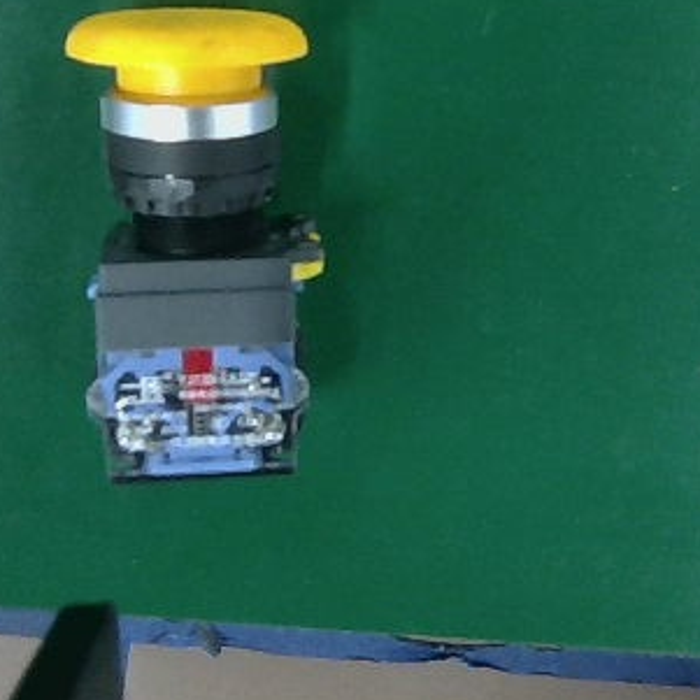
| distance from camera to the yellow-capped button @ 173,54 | 6.7 inches. |
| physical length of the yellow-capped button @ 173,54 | 1.6 inches. |
